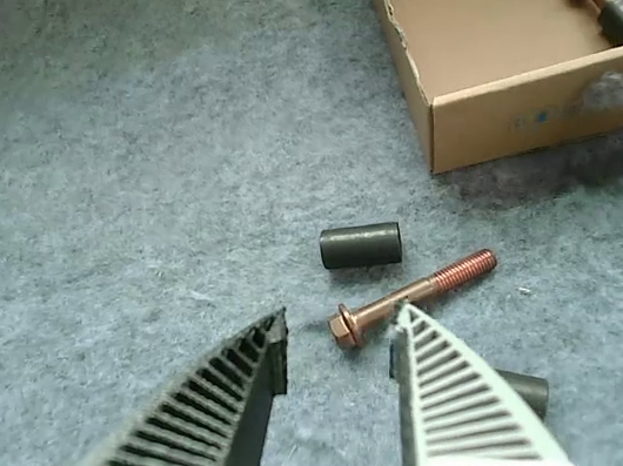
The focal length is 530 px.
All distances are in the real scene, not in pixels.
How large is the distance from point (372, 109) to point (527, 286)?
119mm

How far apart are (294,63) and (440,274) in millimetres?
153

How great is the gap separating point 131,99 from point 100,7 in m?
0.095

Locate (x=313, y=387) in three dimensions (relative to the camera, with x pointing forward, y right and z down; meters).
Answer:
(0.220, 0.001, 0.065)

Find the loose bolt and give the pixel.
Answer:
[414, 297]

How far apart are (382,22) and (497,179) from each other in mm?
106

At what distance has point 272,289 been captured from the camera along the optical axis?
0.243m

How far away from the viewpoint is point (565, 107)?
0.217 metres

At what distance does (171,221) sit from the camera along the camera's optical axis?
0.273 metres

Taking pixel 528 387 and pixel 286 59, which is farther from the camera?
pixel 286 59

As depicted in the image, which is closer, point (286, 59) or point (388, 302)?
point (388, 302)

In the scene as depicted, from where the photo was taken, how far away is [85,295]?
266 millimetres

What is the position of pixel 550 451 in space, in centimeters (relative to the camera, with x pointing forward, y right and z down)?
(8.4, 3.8, 3.5)

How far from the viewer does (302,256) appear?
0.247m

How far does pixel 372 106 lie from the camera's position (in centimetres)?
27.6

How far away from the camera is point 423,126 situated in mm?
229

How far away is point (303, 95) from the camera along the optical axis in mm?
290

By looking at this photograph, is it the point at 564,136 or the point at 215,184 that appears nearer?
the point at 564,136
